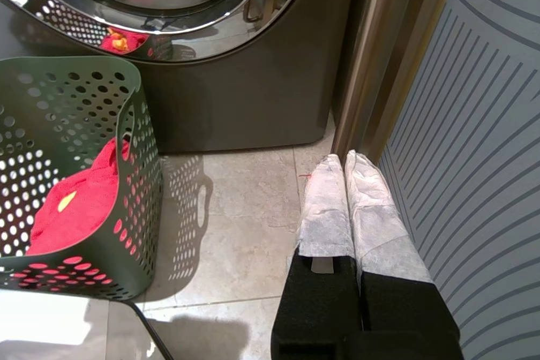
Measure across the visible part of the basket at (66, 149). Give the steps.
Actual size ≈ 40.6 cm
Endpoints: (66, 57), (66, 293)
Size in the image = 293 − 57 = 236 px
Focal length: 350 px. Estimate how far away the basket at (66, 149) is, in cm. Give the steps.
Distance = focal length × actual size ÷ size in the image = 350 × 40.6 ÷ 236 = 60.2 cm
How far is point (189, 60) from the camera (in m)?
0.649
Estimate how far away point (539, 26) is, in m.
0.194
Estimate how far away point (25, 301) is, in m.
0.641
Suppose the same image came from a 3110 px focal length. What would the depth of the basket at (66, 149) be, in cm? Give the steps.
Distance = focal length × actual size ÷ size in the image = 3110 × 40.6 ÷ 236 = 535.0 cm
